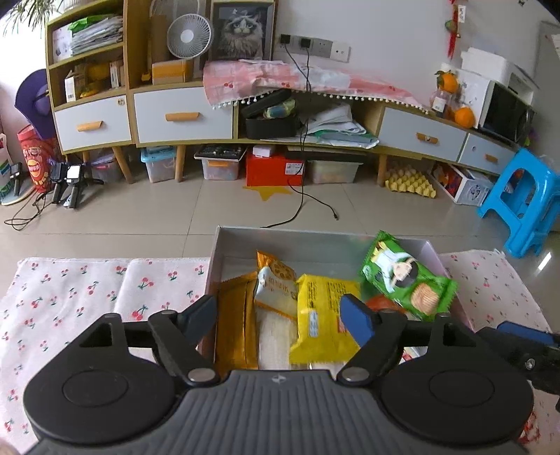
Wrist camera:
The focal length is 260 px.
I want to know how far the yellow packet at pixel <322, 315> is from the camera.
Answer: It's 19.5 cm away.
Which is more close to camera, the surface at <194, 250> or the surface at <339, 161>?
Answer: The surface at <194, 250> is nearer.
Is the surface at <294, 297> nearer to the point the photo was taken from than the grey box at pixel <315, 241>? True or false?
Answer: true
Say the depth of the surface at <342, 251>.
Answer: The surface at <342, 251> sits about 28.5 cm away.
Has the surface at <470, 211> got more than 60 cm of space between it and the camera? True or false?
Answer: true
Say how far the grey box at pixel <315, 241> is from the yellow packet at pixel <322, 315>.
Answer: Roughly 9.8 cm in a straight line.
farther from camera: the surface at <369, 354> than the surface at <65, 236>? True or false?
Answer: false
Between the surface at <294, 297> and the surface at <470, 211>, how far is it?
Answer: Looks like 132.3 cm.
